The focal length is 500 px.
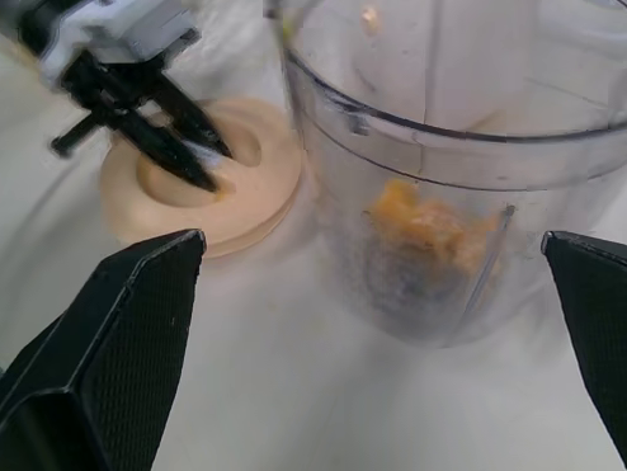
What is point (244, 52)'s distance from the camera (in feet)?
1.393

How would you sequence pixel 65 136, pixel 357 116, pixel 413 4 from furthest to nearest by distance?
pixel 65 136 > pixel 413 4 > pixel 357 116

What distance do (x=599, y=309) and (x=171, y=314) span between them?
0.231 ft

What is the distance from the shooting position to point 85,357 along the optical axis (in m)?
0.060

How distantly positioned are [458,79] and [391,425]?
0.172 metres

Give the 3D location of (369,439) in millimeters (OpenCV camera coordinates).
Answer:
(27, 98, 245)

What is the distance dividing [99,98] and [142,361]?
0.237 metres

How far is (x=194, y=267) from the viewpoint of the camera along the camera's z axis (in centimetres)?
10.0

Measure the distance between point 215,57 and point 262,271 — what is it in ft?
0.716

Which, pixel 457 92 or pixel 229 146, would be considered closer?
pixel 457 92

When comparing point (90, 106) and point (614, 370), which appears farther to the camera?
point (90, 106)

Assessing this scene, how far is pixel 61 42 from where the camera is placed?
247 mm

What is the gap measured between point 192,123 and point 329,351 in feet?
0.529

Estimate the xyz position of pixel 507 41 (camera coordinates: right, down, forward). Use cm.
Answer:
(8.5, -8.6, 21.2)

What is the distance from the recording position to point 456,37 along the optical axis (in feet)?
0.718

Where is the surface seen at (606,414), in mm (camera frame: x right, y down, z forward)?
(47, 29, 78)

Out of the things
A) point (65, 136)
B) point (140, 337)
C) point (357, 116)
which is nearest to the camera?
point (140, 337)

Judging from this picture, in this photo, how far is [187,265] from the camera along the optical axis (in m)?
0.095

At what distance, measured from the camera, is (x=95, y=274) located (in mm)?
73

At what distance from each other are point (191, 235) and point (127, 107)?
206 millimetres

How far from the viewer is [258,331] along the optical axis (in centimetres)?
28.1

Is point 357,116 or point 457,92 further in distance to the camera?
point 457,92

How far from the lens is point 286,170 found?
1.060ft
